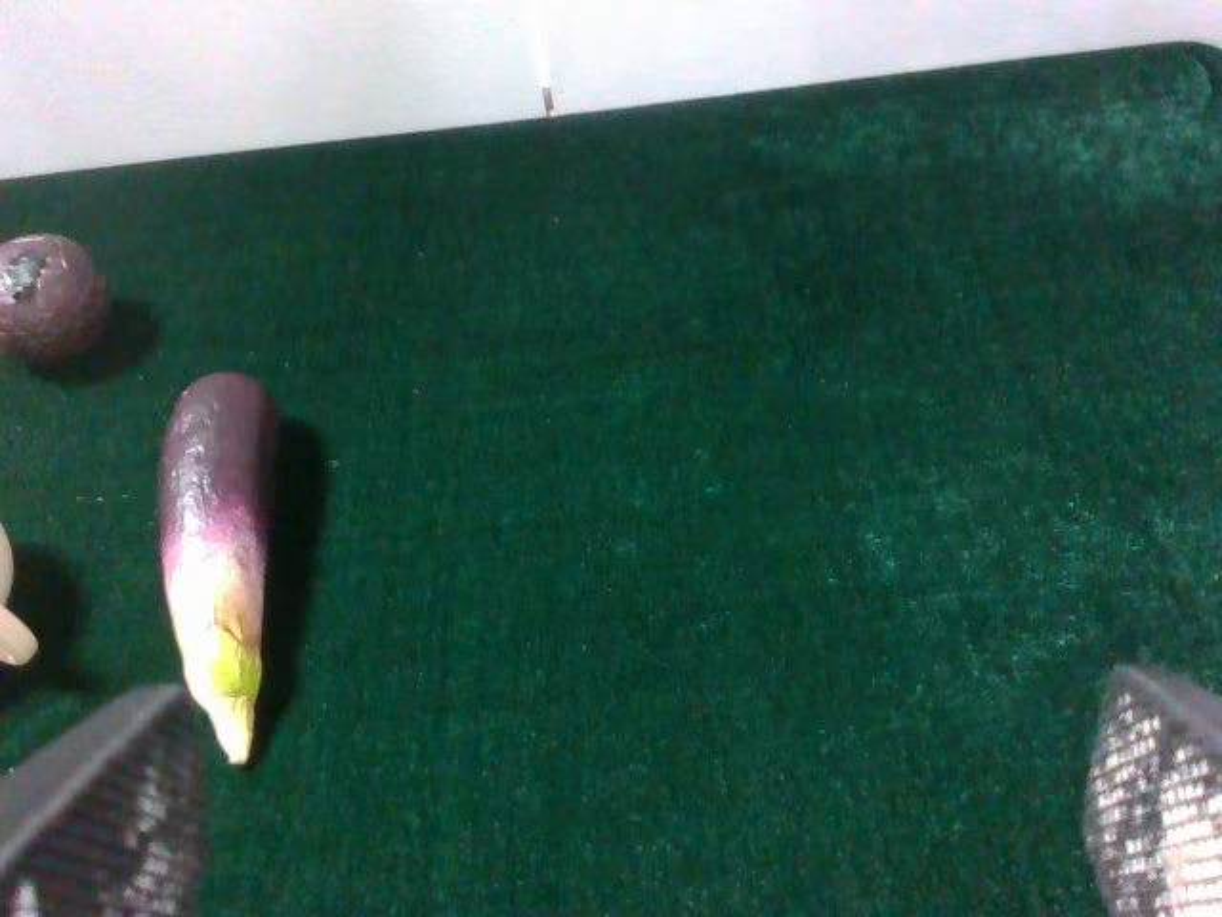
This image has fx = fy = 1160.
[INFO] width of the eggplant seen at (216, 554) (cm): 3.9
